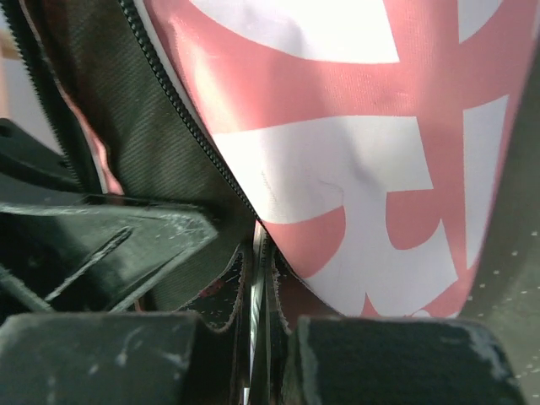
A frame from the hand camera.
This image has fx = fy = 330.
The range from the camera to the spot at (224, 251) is 14.2 cm.
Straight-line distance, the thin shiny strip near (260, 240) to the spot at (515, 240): 15.1 cm.
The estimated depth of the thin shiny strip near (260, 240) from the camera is 13.2 cm.
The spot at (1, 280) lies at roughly 13.1 cm from the camera.
